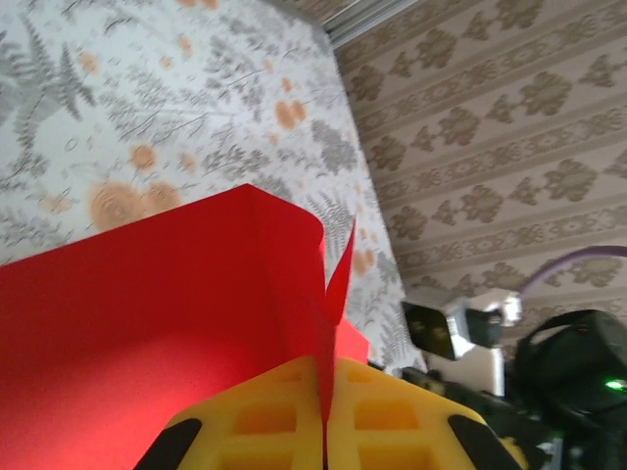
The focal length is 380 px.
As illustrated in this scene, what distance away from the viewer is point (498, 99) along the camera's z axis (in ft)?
2.06

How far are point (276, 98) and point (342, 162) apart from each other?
161 millimetres

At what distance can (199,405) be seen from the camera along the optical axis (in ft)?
0.22

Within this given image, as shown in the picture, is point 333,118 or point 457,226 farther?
point 457,226

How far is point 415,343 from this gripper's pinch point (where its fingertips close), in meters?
0.19

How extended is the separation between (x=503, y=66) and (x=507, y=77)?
2.1 cm

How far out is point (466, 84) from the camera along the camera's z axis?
647mm

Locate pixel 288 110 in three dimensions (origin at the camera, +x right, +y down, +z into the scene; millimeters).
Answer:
(-39, -172, 521)

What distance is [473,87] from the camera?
643 millimetres

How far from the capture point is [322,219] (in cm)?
52.7

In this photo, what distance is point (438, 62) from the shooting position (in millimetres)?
665

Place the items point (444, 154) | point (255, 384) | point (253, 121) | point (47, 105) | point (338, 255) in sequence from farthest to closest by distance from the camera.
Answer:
1. point (444, 154)
2. point (338, 255)
3. point (253, 121)
4. point (47, 105)
5. point (255, 384)

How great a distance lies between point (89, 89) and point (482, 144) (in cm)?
58.4

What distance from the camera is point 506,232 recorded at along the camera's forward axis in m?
0.65

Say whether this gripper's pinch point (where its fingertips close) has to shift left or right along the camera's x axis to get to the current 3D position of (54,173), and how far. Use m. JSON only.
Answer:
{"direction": "left", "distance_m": 0.181}

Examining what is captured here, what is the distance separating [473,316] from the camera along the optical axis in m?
0.24

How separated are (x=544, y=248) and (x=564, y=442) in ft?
1.38

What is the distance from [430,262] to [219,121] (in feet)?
1.61

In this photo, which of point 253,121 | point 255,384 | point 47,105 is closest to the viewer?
point 255,384

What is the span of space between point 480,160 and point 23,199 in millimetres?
637

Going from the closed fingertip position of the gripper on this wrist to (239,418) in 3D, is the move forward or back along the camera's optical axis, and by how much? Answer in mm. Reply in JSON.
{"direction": "back", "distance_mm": 27}

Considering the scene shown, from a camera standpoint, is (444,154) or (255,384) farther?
(444,154)

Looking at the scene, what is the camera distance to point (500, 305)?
24.5 centimetres

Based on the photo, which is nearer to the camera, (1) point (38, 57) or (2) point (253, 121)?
(1) point (38, 57)

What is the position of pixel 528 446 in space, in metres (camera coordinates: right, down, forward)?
(0.111, 0.111, 0.198)

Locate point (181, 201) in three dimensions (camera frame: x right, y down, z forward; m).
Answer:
(-0.121, -0.031, 0.340)

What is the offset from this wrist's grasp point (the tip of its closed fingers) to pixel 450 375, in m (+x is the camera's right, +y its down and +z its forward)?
(0.095, 0.067, 0.181)
